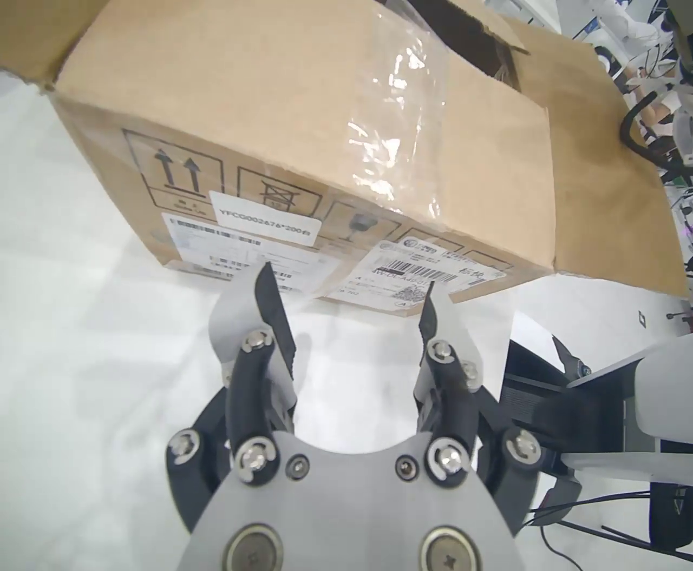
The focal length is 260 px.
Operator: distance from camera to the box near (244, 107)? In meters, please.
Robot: Estimated at 0.089 m.
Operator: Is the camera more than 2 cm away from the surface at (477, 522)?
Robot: Yes
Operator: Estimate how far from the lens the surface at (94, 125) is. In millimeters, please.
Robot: Looks like 78 mm.
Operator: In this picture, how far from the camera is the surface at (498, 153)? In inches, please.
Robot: Its depth is about 5.7 in.
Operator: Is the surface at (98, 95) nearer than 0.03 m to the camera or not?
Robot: No
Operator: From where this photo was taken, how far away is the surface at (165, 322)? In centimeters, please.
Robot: Around 19.9 cm.
